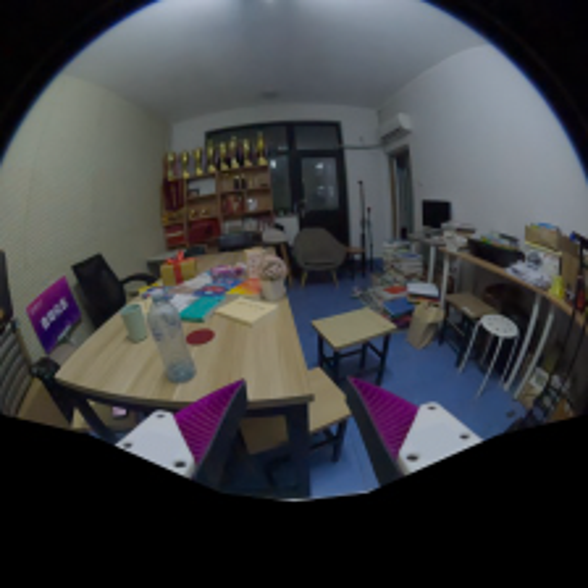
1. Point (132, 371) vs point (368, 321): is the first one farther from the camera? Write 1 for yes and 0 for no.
0
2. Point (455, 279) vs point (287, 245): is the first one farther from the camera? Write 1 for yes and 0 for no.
0
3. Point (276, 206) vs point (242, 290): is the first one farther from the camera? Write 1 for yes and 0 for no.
1
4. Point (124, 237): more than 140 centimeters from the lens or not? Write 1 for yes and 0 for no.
1
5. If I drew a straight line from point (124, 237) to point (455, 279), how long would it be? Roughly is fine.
Approximately 400 centimeters.
